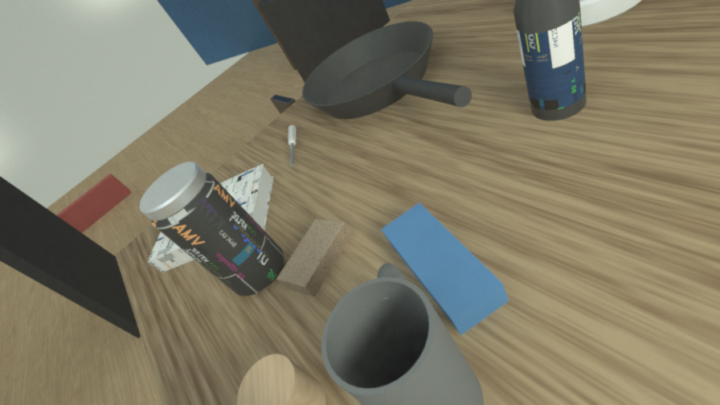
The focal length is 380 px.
**quick q: the block at column 445, row 268 farther from cam than the box at column 314, row 256?**
No

**What is the range offset of the spot at pixel column 312, row 18 behind the jar at column 213, row 228? No need to be exact. Spell it out.**
One hundred thirty-two centimetres

**Looking at this photo, is the mug at column 392, row 344 or the spot at pixel column 194, row 188 farther from where the picture was taken?**
The spot at pixel column 194, row 188

